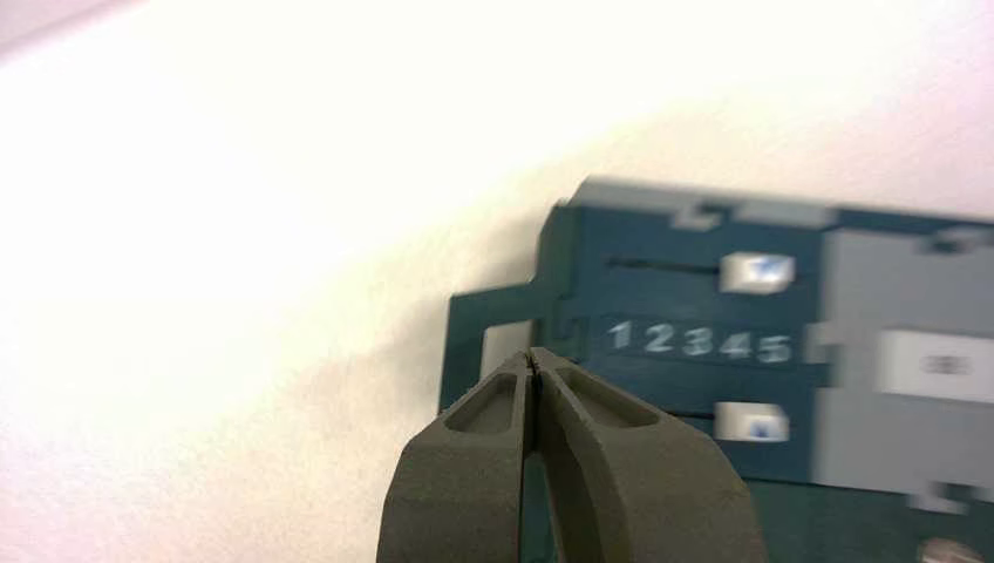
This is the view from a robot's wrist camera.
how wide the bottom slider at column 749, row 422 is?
approx. 0.6 inches
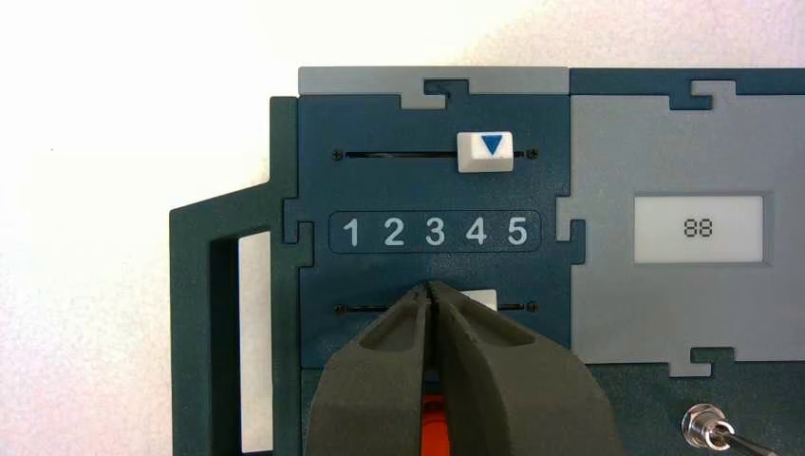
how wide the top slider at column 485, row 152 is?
approx. 0.7 inches
